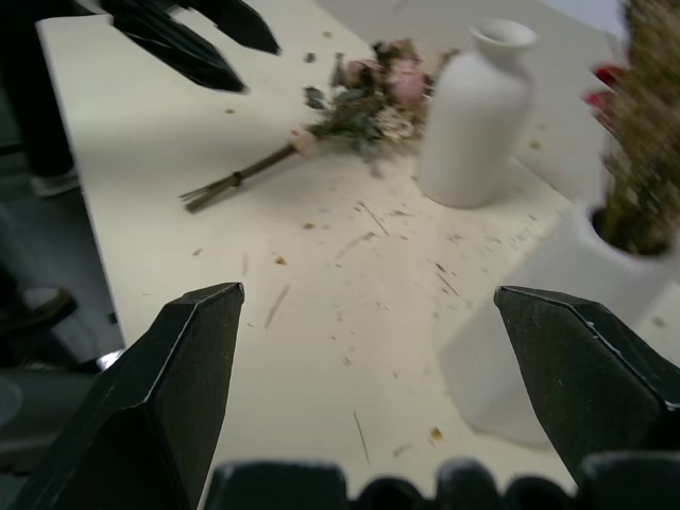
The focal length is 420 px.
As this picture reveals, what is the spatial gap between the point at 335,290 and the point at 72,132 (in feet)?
1.030

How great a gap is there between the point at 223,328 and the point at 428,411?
20.0cm

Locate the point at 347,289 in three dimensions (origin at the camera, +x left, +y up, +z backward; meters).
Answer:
(-0.009, -0.027, -0.311)

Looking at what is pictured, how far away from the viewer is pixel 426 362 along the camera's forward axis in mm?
276

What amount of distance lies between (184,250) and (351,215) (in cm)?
14.0

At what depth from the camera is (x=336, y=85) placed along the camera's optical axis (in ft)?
1.447

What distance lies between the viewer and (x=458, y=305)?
0.309 meters

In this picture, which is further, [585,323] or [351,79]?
[351,79]

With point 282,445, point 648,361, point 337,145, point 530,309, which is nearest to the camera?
point 648,361

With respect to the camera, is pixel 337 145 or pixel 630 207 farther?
pixel 337 145

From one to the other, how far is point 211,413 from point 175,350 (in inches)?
0.85

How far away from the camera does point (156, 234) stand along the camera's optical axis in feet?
1.091

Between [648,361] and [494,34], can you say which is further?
[494,34]

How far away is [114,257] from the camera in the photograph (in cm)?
31.2

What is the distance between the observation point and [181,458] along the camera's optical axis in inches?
2.53

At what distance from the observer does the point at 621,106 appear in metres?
0.133

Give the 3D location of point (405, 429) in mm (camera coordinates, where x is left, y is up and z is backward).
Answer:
(-41, -104, -245)

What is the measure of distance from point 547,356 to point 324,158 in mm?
355

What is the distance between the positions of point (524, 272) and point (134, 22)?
0.260 m

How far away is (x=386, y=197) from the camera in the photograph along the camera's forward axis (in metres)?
0.385

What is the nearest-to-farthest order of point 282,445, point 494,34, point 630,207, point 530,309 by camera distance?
point 530,309 < point 630,207 < point 282,445 < point 494,34

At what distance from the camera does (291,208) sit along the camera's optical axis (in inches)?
14.36

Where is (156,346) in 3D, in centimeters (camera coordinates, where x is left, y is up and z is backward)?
(2.8, -1.5, -6.6)
